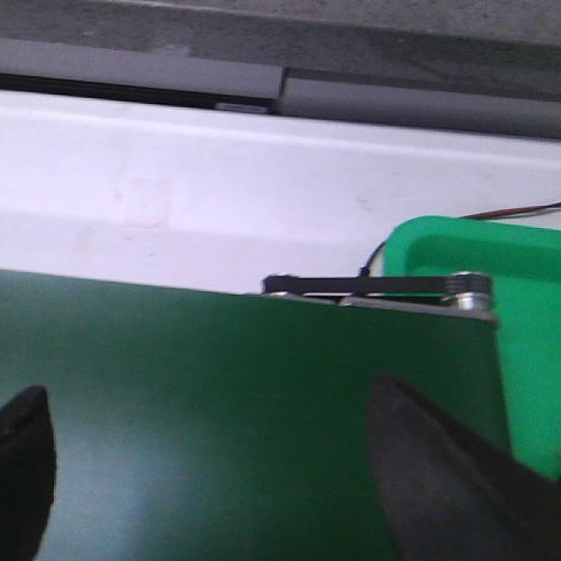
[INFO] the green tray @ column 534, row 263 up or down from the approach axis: Down.
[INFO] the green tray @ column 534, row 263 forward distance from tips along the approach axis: 23.9 cm.
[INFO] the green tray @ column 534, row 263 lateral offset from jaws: 20.4 cm right.
